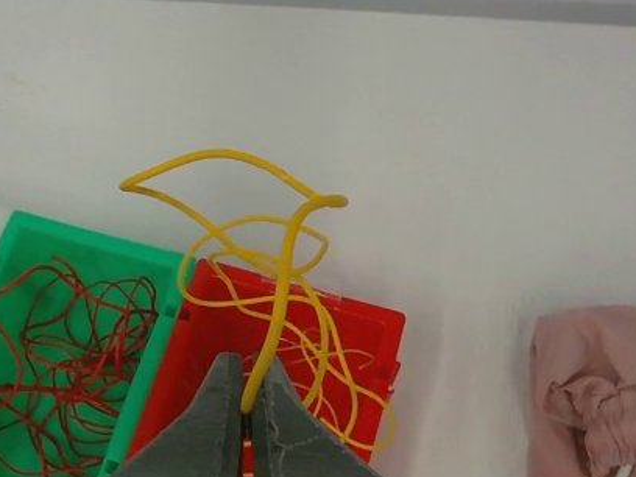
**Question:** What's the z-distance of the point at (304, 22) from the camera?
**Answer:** 0.549 m

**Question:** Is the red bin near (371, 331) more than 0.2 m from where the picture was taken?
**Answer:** Yes

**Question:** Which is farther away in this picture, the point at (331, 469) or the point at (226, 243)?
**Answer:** The point at (226, 243)

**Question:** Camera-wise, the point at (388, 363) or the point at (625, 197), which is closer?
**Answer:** The point at (388, 363)

